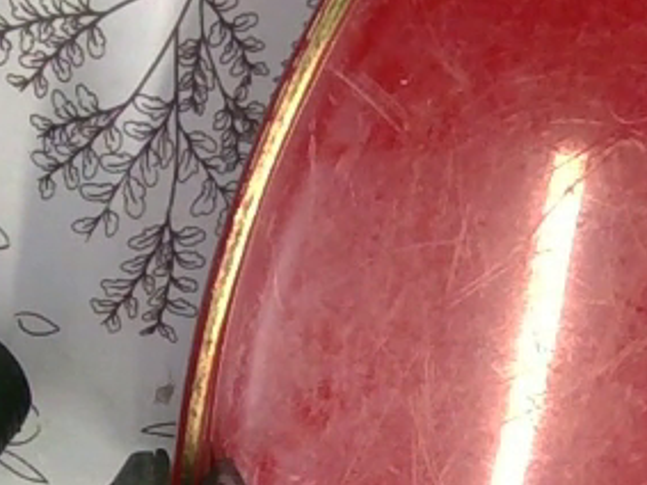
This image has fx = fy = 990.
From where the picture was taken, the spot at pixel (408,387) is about 152 mm away.
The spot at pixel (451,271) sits 150 mm from the camera.
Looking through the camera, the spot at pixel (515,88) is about 146 mm away.
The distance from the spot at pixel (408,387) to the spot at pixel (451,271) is 19 mm.
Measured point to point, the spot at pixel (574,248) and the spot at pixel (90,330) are 74 mm apart.
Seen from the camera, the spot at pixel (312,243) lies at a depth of 139 mm.
